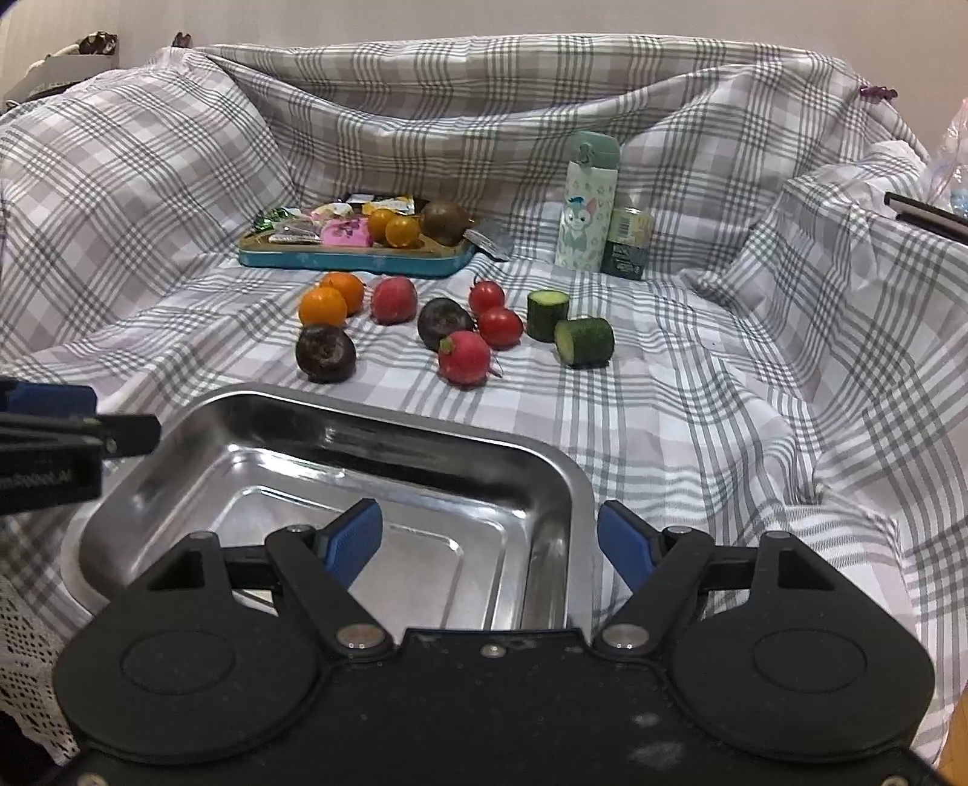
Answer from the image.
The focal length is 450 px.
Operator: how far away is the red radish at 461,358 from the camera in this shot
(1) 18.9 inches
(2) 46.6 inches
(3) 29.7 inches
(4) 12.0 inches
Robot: (4)
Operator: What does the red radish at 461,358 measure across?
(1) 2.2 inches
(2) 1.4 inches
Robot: (2)
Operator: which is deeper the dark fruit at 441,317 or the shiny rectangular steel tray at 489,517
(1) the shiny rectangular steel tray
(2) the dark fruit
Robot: (2)
